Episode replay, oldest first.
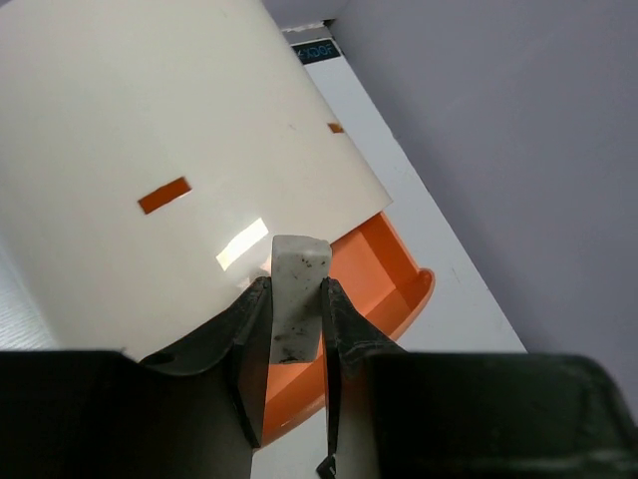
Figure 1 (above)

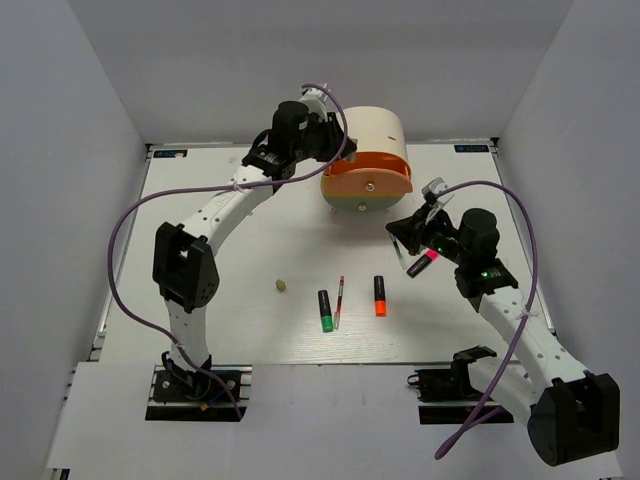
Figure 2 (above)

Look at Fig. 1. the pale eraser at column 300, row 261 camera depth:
13.3 cm
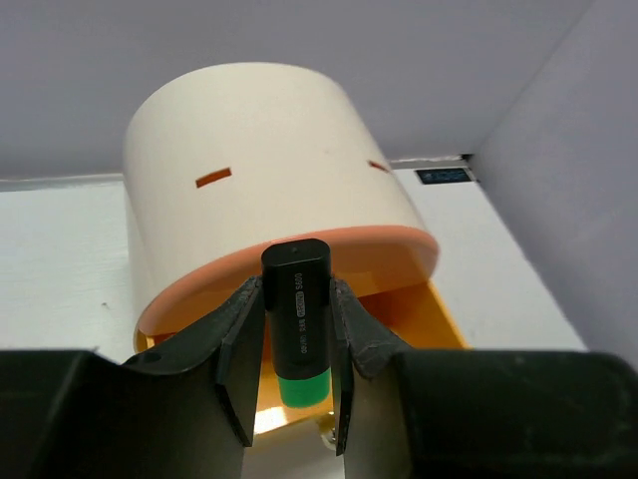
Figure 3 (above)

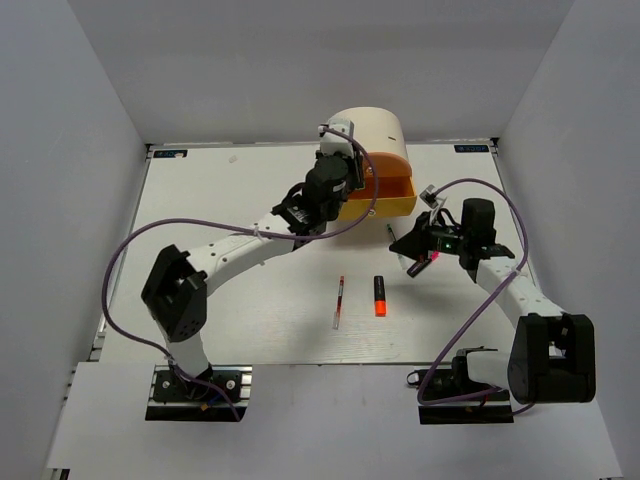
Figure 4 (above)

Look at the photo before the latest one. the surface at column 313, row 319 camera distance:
15.6 cm
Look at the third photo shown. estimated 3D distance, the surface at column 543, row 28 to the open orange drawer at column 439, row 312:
48.0 cm
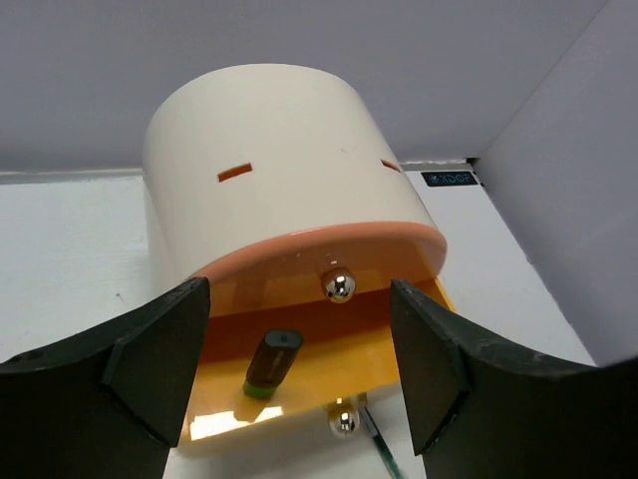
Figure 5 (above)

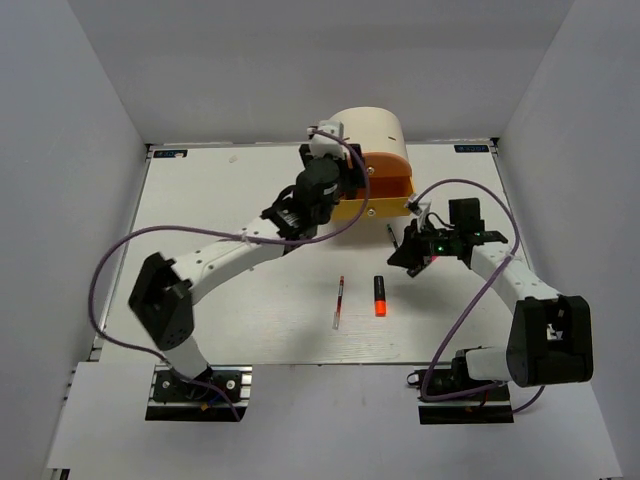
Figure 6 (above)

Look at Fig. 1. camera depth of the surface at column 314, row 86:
24.7 cm
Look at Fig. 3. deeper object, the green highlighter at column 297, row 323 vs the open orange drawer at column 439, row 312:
the open orange drawer
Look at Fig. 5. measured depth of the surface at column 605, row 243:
55.6 cm
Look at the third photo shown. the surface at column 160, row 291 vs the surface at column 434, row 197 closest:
the surface at column 160, row 291
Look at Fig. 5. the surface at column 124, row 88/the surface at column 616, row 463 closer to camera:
the surface at column 616, row 463
